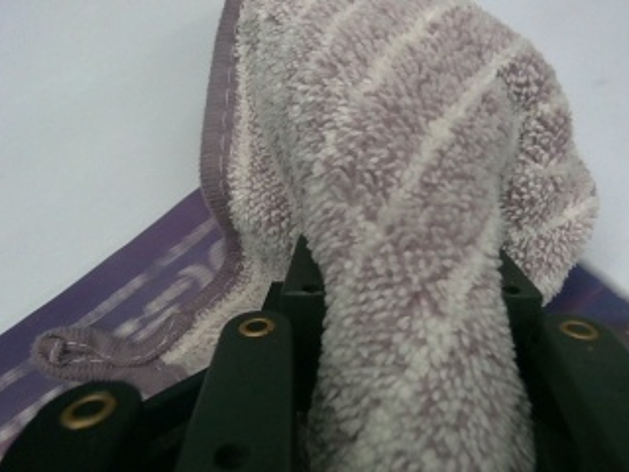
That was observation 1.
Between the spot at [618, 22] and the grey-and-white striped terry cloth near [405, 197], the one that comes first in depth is the grey-and-white striped terry cloth near [405, 197].
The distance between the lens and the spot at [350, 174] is 3 inches.
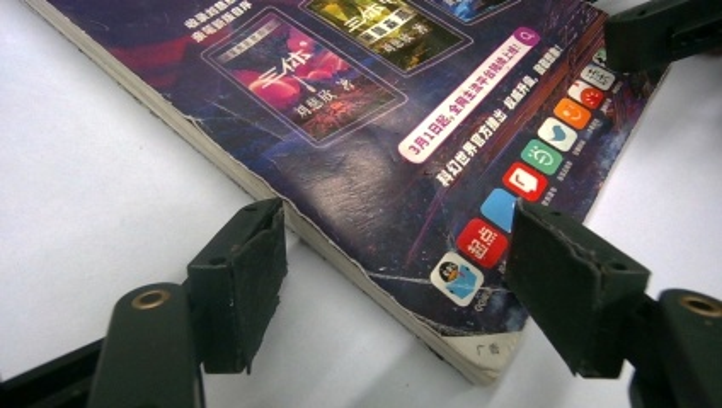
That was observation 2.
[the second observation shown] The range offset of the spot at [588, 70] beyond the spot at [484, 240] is 2 inches.
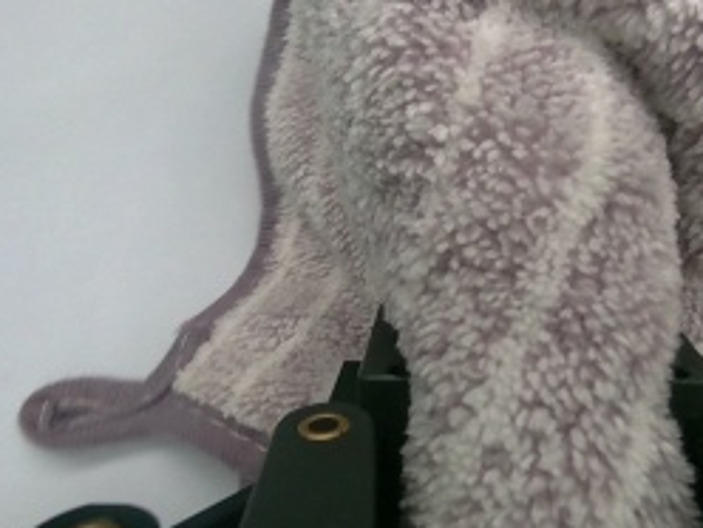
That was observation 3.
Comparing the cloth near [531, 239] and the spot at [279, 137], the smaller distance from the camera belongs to the cloth near [531, 239].
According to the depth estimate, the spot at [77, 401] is 5 inches from the camera.
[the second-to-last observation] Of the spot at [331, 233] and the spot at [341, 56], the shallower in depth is the spot at [331, 233].
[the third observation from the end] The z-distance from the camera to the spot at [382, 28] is 3 inches.
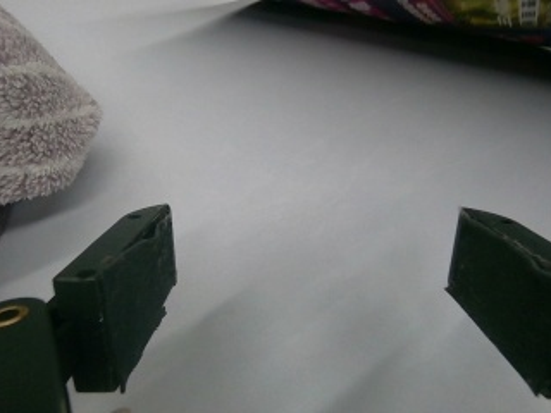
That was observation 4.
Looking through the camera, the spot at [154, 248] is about 3 inches away.
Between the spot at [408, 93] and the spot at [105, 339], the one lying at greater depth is the spot at [408, 93].
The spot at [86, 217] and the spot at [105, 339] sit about 3 inches from each other.
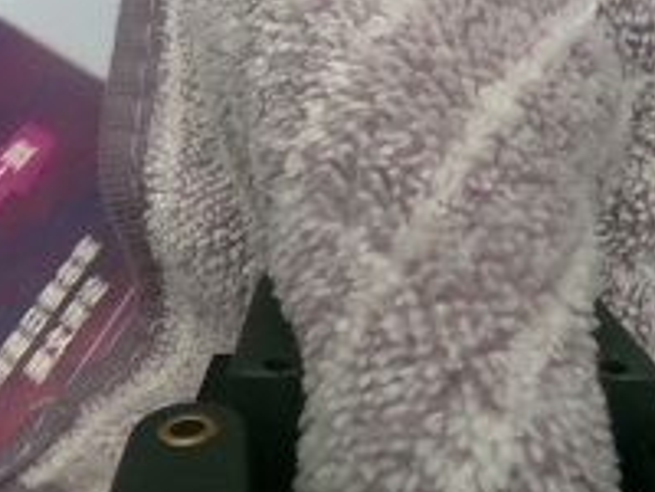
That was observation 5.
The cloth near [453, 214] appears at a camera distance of 3 inches.
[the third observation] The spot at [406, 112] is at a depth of 3 inches.
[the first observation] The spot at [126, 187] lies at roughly 6 inches from the camera.
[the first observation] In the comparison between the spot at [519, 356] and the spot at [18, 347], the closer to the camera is the spot at [519, 356].
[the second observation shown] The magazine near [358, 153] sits 4 inches from the camera.
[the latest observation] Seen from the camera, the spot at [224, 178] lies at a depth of 4 inches.
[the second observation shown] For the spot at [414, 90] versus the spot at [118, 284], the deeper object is the spot at [414, 90].
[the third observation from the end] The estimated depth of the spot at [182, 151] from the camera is 7 inches.
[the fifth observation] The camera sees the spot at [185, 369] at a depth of 4 inches.
